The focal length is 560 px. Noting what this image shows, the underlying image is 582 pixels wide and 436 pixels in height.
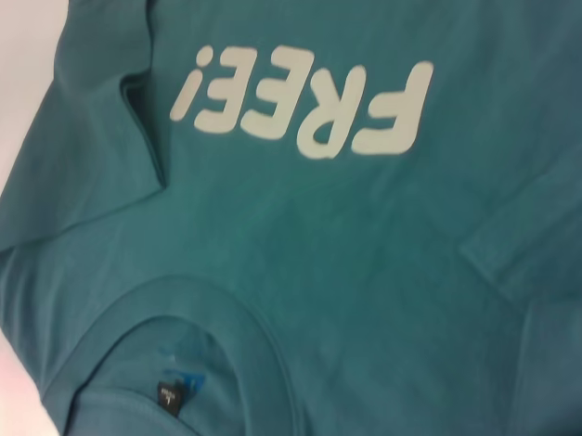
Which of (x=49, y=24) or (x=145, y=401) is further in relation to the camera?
(x=49, y=24)

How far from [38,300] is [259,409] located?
21.3 cm

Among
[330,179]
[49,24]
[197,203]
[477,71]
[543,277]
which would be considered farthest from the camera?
[49,24]

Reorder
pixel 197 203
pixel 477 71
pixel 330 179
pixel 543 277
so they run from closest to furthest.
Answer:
pixel 543 277 < pixel 477 71 < pixel 330 179 < pixel 197 203

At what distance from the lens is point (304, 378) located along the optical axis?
10.28 inches

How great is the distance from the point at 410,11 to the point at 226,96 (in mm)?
120

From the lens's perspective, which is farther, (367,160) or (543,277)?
(367,160)

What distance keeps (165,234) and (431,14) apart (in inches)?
7.56

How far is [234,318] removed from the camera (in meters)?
0.294

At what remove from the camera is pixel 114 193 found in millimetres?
378

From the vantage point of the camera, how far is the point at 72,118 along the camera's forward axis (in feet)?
1.357

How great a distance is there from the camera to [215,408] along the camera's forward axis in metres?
0.288

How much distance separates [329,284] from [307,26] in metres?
0.149

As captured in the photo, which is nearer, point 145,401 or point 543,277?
point 543,277

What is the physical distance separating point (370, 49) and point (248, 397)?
0.184 m

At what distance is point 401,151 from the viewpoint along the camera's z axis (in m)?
0.263

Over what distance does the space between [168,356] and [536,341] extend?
192mm

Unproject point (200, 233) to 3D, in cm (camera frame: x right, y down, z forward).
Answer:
(-5.2, 0.9, 32.5)

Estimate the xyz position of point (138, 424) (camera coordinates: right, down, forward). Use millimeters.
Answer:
(-84, 114, 314)

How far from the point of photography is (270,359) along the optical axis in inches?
10.78

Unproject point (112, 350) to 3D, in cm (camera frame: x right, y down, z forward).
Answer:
(-10.8, 8.0, 34.4)

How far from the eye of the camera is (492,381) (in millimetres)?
215

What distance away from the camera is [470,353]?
8.75 inches
